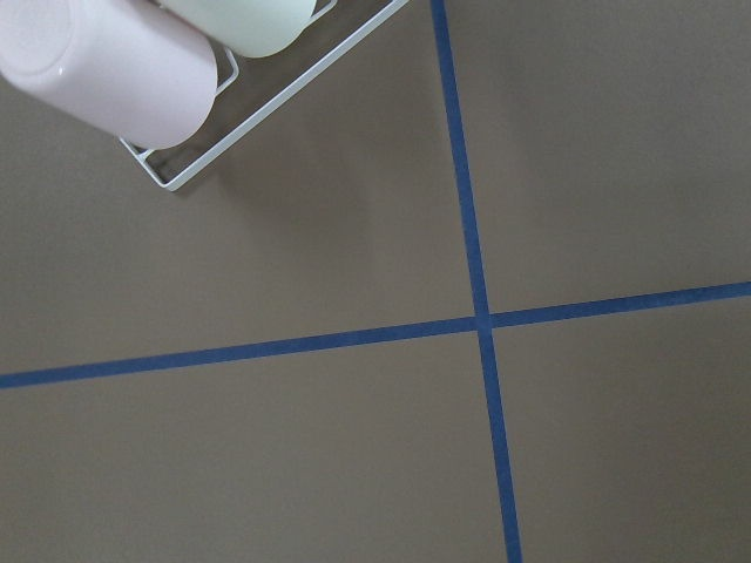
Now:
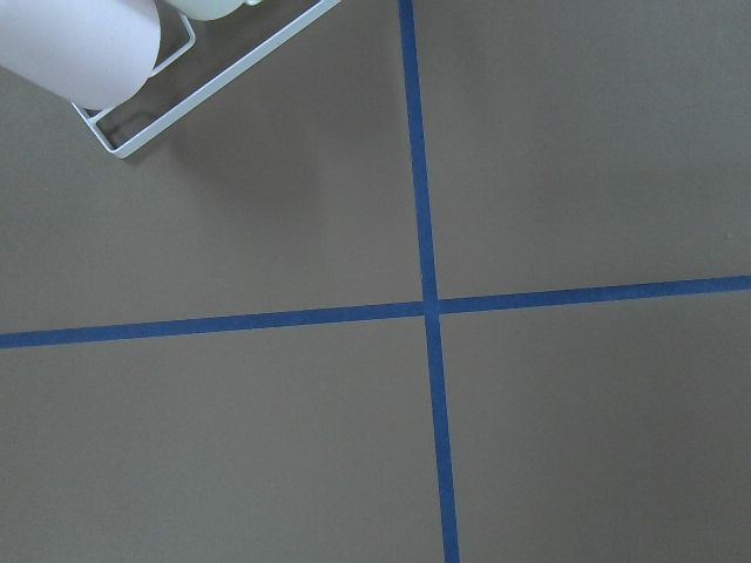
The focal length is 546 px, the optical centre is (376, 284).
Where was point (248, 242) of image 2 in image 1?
[300, 266]
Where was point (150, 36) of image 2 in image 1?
[208, 79]
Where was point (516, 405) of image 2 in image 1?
[572, 414]
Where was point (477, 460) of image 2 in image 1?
[536, 470]
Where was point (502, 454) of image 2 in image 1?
[561, 463]
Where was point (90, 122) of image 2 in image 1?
[140, 158]
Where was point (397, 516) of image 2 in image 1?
[460, 529]
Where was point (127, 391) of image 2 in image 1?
[189, 418]
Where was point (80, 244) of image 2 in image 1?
[136, 277]
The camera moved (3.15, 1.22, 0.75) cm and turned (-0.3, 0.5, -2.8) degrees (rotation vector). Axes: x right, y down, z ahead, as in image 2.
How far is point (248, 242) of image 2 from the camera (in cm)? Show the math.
Same point in image 1: (300, 266)
Lens distortion: small
Without the rotation = (300, 266) rotated by (0.3, -0.5, 2.8) degrees = (296, 259)
Shift in x = 296 - 248 = 48 px
Pixels from centre = 296 - 376 = -80 px
Depth = (focal length * move right - pixels from centre * move ahead) / shift = (546 * 3.15 - (-80) * 0.75) / 48 = (1719.9 - (-60)) / 48 = 1779.9 / 48 = 37.1 cm
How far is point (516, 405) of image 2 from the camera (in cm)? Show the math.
Same point in image 1: (572, 414)
Lens distortion: small
Without the rotation = (572, 414) rotated by (0.3, -0.5, 2.8) degrees = (560, 420)
Shift in x = 560 - 516 = 44 px
Pixels from centre = 560 - 376 = 184 px
Depth = (focal length * move right - pixels from centre * move ahead) / shift = (546 * 3.15 - 184 * 0.75) / 44 = (1719.9 - 138) / 44 = 1581.9 / 44 = 36.0 cm
